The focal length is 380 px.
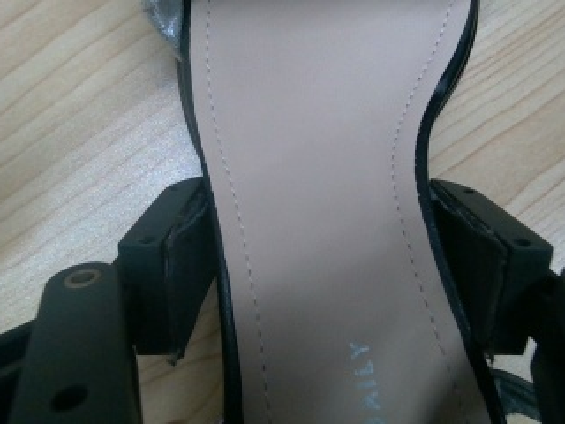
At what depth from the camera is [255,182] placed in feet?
0.287

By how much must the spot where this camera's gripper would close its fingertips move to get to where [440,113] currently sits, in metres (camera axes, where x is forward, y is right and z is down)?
(0.010, 0.041, -0.026)

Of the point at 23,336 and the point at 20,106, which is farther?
the point at 20,106

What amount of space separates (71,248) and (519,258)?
0.112 m

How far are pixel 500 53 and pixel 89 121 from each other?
128 mm

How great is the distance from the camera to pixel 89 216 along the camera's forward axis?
11.1cm

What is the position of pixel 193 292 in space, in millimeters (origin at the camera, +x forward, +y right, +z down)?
(84, -19, 18)

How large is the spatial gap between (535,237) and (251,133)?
65mm

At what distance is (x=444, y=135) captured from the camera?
0.384ft

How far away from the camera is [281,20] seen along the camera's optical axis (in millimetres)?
102

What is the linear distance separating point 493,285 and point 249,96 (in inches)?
2.74

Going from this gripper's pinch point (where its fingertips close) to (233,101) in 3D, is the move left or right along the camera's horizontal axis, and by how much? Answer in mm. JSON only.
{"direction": "left", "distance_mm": 20}

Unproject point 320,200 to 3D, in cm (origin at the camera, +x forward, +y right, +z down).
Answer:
(8.5, 0.9, -0.3)

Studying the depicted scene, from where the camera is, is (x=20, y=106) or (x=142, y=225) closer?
(x=142, y=225)

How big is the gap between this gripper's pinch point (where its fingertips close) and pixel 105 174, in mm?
60

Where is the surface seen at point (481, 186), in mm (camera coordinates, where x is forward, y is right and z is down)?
(117, 62, -8)

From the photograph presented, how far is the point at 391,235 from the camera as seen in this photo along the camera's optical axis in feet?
0.268

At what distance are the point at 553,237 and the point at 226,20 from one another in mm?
116

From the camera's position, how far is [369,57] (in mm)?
100

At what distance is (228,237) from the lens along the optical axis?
0.269 feet

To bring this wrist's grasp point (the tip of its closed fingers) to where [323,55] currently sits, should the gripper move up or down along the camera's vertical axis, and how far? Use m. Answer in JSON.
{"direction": "up", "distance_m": 0.036}

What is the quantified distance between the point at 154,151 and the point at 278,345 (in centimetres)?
6.9

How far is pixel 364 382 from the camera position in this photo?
7.1 cm

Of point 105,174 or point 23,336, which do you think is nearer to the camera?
point 23,336

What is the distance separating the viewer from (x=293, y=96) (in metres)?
0.096
